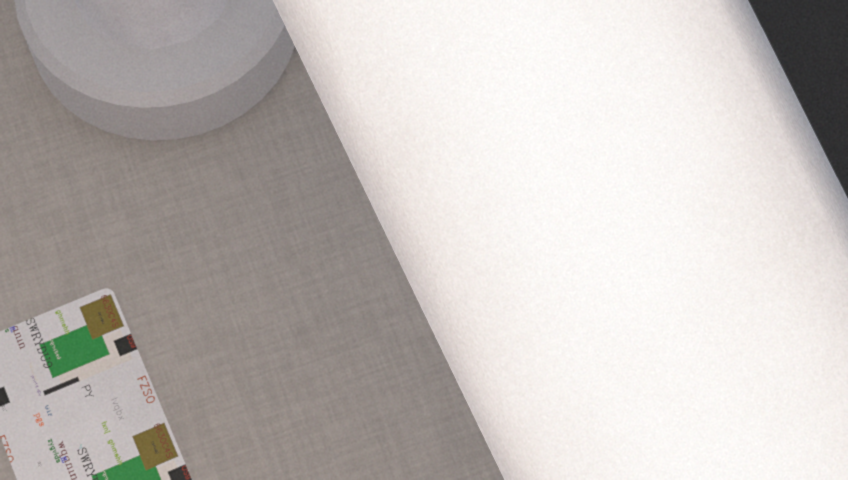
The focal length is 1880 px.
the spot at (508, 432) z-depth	25cm
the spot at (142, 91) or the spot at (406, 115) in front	the spot at (406, 115)
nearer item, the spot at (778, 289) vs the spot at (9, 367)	the spot at (778, 289)
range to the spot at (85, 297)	66cm
